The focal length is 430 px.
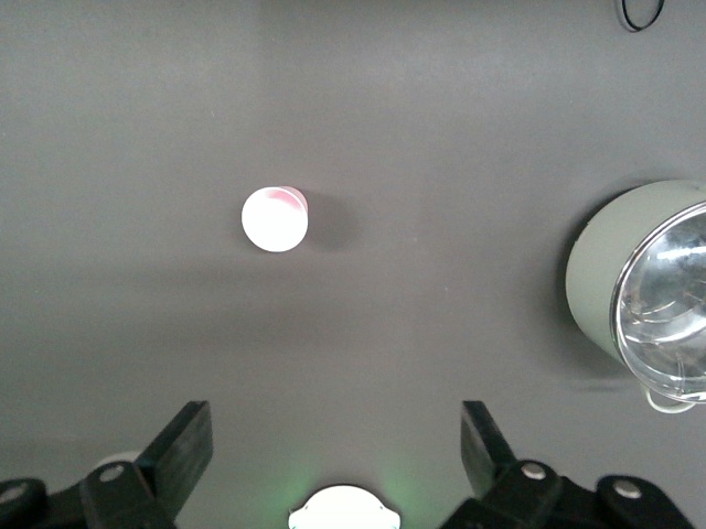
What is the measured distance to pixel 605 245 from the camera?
0.515 metres

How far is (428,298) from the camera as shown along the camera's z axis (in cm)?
61.0

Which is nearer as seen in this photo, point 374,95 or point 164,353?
point 374,95

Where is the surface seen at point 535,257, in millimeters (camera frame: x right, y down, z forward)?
(250, -12, 592)

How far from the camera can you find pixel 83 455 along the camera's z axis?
0.694 meters

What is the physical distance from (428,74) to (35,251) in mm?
584

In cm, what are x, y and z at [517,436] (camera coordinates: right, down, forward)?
(25.9, 27.3, 67.8)

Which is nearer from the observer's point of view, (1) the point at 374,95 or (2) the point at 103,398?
(1) the point at 374,95

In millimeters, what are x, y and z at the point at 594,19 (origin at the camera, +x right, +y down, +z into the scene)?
(285, -296, 506)

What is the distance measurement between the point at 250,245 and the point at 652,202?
0.505 m

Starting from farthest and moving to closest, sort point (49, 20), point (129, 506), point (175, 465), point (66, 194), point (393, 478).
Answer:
1. point (393, 478)
2. point (66, 194)
3. point (49, 20)
4. point (175, 465)
5. point (129, 506)

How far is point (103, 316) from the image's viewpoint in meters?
0.621

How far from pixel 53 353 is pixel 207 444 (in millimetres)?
639

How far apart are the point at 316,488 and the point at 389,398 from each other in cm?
21.4

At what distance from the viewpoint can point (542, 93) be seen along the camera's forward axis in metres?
0.530

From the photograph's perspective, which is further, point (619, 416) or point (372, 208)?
point (619, 416)

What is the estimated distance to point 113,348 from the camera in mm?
637

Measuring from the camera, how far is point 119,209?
57.5 cm

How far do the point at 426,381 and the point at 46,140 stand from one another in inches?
24.40

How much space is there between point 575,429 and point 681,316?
23.7 cm

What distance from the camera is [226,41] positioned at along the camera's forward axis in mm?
514

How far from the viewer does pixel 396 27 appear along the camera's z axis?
50.9 centimetres

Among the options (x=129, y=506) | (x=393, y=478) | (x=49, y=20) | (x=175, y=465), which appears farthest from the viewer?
(x=393, y=478)
